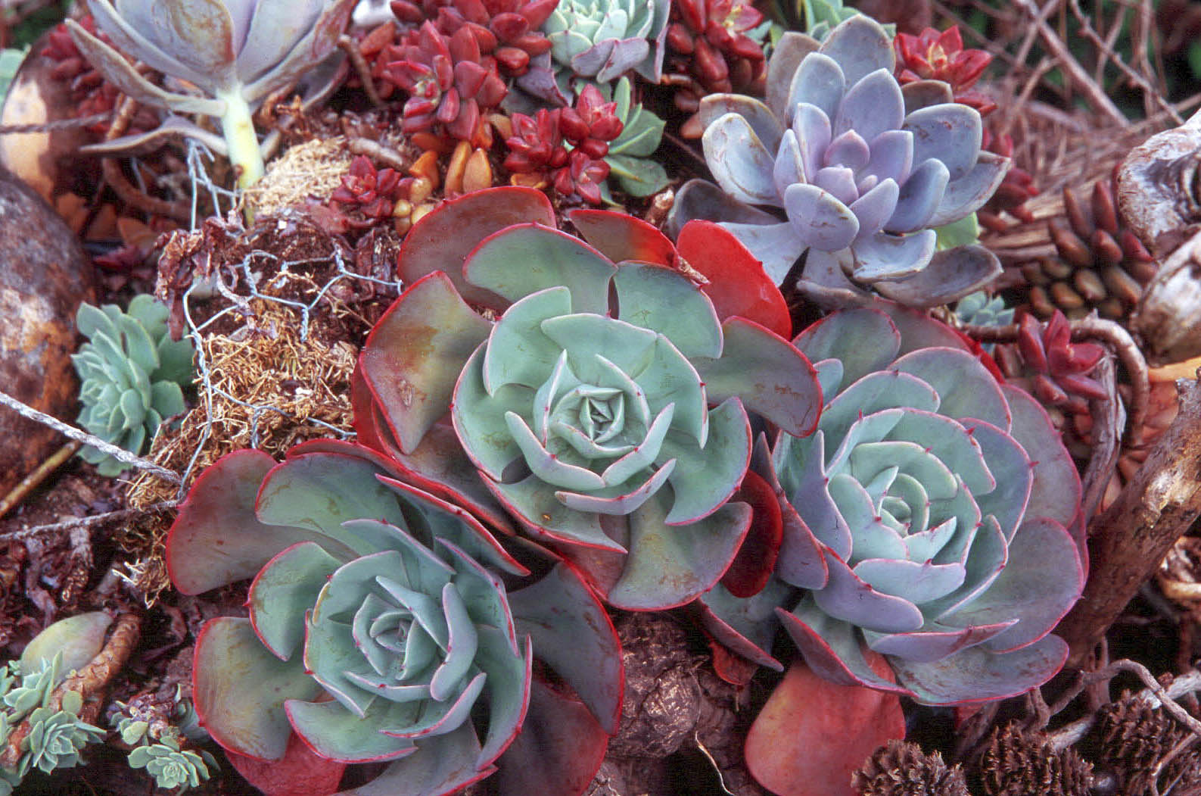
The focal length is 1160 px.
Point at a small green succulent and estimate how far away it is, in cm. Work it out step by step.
Position in the image: (129, 376)
Endpoints: (116, 472), (138, 297)
Size in the image = sqrt((138 - 116)^2 + (472 - 297)^2) = 176 px
Physical size ≈ 7.7 cm
Distance from the camera = focal length * physical size / size in the image = 1160 * 7.7 / 176 = 50.8 cm
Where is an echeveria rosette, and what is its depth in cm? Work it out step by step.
Position in the image: (579, 390)
Endpoints: (399, 267), (748, 509)
Size in the image = sqrt((748 - 399)^2 + (509 - 267)^2) = 425 px
Physical size ≈ 14.5 cm
Distance from the camera = focal length * physical size / size in the image = 1160 * 14.5 / 425 = 39.6 cm
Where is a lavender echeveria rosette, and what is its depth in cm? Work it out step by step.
Position in the image: (916, 522)
Endpoints: (891, 306), (934, 702)
Size in the image = sqrt((934 - 891)^2 + (702 - 306)^2) = 398 px
Physical size ≈ 14.6 cm
Distance from the camera = focal length * physical size / size in the image = 1160 * 14.6 / 398 = 42.6 cm
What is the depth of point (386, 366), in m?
0.39
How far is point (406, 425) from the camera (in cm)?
38.7
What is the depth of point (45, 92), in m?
0.61
